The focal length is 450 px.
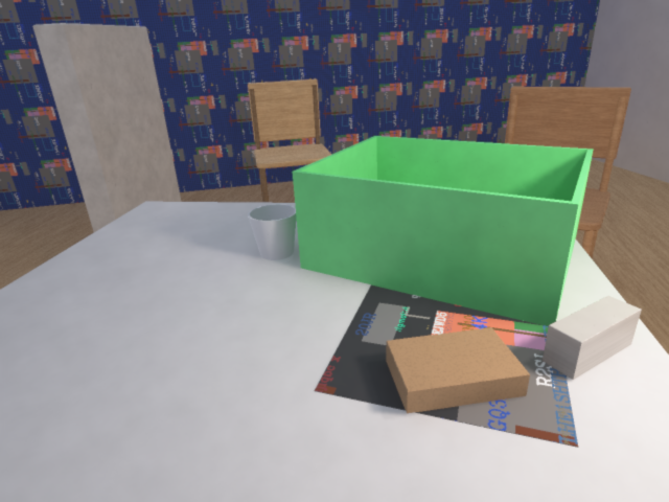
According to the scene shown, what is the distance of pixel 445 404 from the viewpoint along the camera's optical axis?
18.23 inches

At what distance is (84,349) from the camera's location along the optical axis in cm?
58.8

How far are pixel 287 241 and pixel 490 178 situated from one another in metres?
0.396

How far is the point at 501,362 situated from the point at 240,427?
0.927 ft

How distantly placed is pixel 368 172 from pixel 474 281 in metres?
0.385

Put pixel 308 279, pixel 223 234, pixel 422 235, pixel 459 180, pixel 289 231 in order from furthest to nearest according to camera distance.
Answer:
pixel 223 234 > pixel 459 180 > pixel 289 231 > pixel 308 279 > pixel 422 235

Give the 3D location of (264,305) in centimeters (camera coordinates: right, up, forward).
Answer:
(-10.4, -8.2, 66.7)

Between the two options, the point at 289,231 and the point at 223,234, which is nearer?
the point at 289,231

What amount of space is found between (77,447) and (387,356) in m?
0.335

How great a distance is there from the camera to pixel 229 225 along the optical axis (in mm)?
976

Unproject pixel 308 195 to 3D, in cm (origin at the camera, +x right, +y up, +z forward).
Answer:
(-4.0, 8.8, 70.1)

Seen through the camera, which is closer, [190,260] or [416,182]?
[190,260]

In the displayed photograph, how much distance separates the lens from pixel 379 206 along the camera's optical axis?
645 mm

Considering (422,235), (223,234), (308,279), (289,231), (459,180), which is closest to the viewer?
(422,235)

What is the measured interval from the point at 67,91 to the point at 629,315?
1.840 m

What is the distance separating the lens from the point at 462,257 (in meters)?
0.610

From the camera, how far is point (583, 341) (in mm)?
475

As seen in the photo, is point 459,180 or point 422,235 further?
point 459,180

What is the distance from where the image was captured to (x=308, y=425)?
1.492 ft

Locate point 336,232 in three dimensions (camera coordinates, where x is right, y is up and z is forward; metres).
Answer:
(0.002, 0.029, 0.703)

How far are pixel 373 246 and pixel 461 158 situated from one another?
0.304m

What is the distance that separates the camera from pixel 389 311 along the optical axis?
63.7 cm

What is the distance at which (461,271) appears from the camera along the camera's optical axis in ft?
2.031
